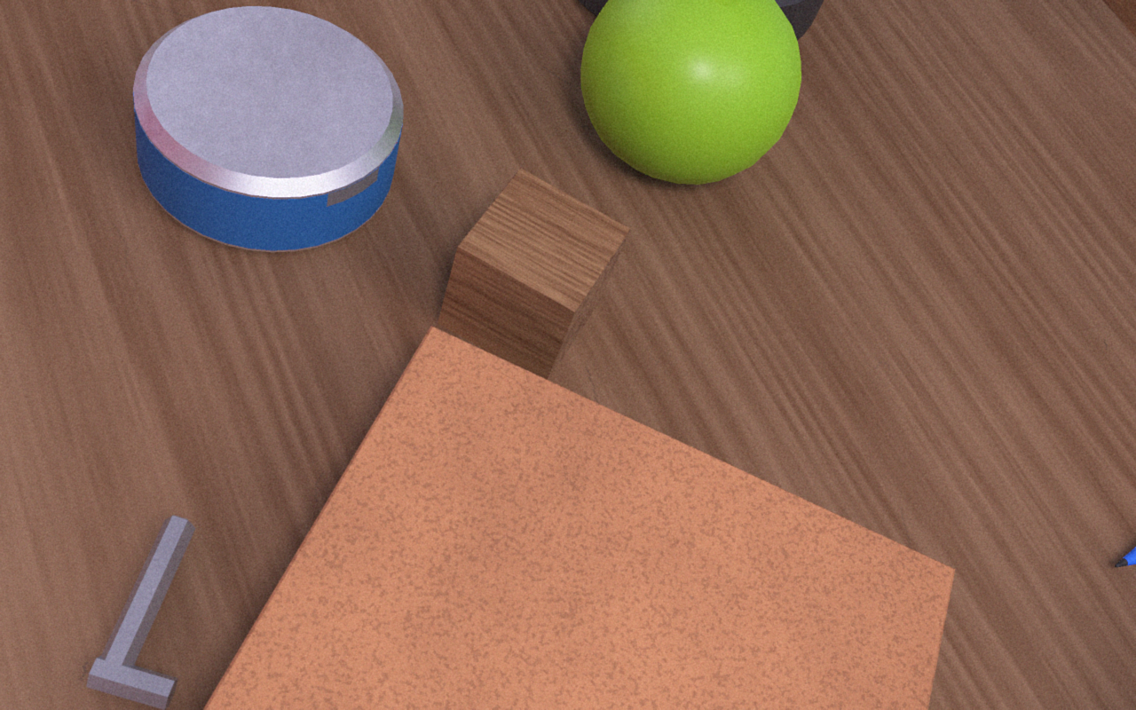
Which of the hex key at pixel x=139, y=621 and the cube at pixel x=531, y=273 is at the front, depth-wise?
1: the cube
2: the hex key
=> 2
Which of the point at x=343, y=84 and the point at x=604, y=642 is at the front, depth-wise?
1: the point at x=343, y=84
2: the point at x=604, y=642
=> 2
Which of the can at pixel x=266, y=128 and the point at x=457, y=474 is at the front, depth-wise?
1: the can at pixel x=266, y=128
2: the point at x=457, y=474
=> 2
